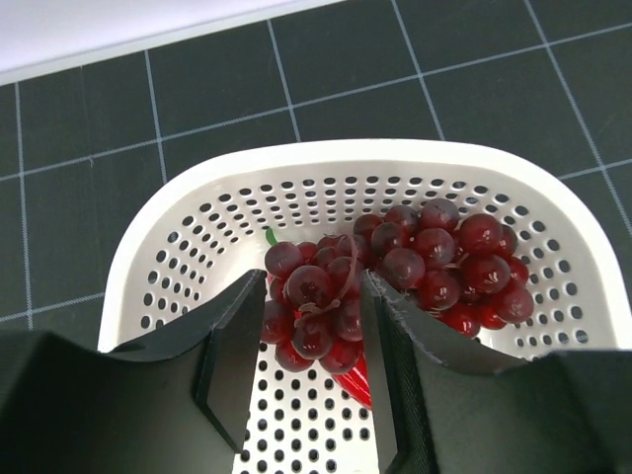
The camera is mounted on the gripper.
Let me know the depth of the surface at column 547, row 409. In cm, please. The depth is 3.6 cm.
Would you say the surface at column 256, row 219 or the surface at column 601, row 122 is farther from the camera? That would be the surface at column 601, row 122.
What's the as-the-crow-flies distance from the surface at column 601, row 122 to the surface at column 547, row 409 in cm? I get 32.9 cm.
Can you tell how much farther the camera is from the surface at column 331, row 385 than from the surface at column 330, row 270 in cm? The surface at column 331, row 385 is farther by 6.7 cm.
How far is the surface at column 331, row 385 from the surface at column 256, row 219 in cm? roughly 11.6 cm
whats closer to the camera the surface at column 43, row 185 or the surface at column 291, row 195 The nearer one is the surface at column 291, row 195.
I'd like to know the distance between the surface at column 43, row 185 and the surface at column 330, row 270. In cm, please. Around 24.7 cm, point to point.
